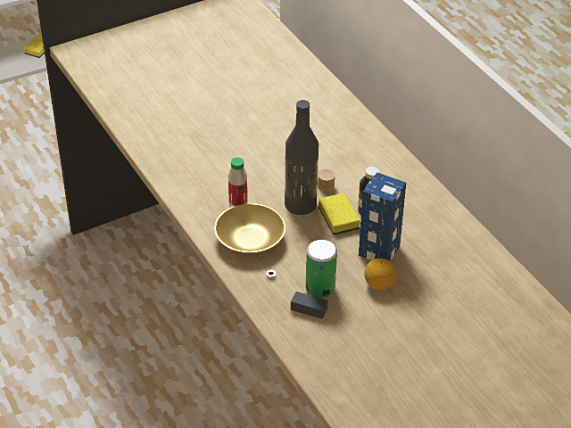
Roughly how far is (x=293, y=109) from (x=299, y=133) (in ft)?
1.45

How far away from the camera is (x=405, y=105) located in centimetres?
334.9

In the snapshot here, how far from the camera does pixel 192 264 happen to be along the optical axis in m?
3.85

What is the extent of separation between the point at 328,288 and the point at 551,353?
0.49 meters

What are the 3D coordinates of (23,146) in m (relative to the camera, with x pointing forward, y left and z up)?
(4.247, 0.877, 0.226)

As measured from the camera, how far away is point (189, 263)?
12.646 feet

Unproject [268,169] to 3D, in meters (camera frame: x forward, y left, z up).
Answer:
(3.097, 0.040, 0.108)

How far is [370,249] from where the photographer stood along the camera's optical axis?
9.352 feet

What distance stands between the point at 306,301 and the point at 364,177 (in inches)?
13.99

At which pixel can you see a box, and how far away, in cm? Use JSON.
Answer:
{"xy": [382, 218], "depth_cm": 277.1}

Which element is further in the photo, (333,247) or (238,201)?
(238,201)

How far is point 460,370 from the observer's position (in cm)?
264.1

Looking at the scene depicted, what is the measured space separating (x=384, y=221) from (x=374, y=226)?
3.4 cm

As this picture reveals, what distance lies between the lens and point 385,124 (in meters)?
3.48

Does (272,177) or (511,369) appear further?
(272,177)

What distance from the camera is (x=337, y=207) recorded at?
2958mm

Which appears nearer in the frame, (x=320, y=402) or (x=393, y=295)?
(x=320, y=402)

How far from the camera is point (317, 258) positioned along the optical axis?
2.71m
